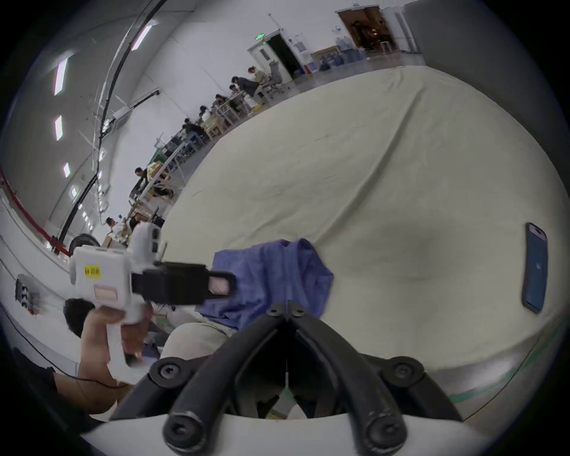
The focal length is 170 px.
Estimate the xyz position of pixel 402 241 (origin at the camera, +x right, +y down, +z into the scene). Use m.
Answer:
(0.193, 0.021, 0.235)

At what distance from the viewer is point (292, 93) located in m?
3.53

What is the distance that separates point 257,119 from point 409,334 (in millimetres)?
1476

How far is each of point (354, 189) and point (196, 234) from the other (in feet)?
1.93

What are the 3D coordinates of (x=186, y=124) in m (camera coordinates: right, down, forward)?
(-3.482, -3.668, 4.557)

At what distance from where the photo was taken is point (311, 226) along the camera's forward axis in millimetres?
351

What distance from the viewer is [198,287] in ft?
0.57

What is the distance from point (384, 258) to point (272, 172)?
0.44 m

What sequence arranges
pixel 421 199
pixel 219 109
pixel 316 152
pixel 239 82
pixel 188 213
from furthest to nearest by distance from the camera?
pixel 219 109 → pixel 239 82 → pixel 188 213 → pixel 316 152 → pixel 421 199

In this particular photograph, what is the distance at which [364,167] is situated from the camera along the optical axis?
13.92 inches

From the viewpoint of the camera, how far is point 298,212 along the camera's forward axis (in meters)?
0.39

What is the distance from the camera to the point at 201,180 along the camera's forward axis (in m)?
0.99

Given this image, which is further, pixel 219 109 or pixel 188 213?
pixel 219 109

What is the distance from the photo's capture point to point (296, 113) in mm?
783

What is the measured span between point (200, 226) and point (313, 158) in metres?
0.51

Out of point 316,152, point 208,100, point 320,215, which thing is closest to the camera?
point 320,215

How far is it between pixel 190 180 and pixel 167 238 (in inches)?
22.89

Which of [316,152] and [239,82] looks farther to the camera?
[239,82]

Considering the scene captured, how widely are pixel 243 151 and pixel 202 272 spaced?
815 mm

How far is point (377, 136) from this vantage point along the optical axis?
15.08 inches

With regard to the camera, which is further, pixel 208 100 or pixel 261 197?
pixel 208 100

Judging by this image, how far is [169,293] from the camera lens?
5.83 inches

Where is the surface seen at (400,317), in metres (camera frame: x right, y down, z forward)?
(0.165, 0.127, 0.183)
